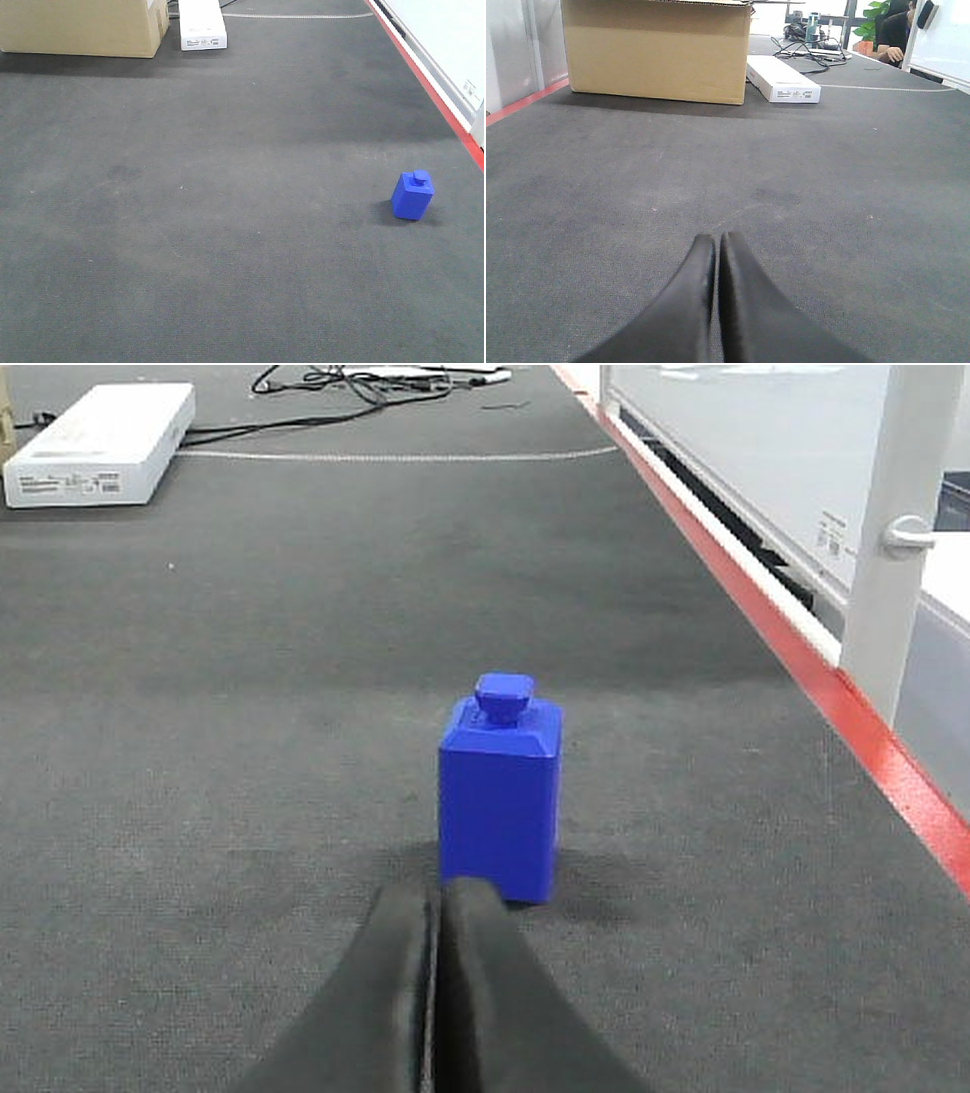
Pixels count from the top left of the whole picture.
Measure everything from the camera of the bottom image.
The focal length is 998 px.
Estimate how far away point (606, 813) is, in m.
0.478
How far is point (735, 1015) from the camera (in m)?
0.352
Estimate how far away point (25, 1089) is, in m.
0.324
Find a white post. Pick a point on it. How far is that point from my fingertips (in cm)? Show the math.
Where the fingertips would meet: pixel (434, 955), depth ≈ 12.0 cm
White post: pixel (890, 458), depth ≈ 57.0 cm
Ahead = object depth - fingertip depth = 57.0 - 12.0 = 45.0 cm
Right of the fingertips ≈ 25.8 cm
Down from the fingertips ≈ -17.0 cm
Distance = sqrt(ahead^2 + right^2 + down^2) = sqrt(45.0^2 + 25.8^2 + (-17.0)^2) = 54.6 cm
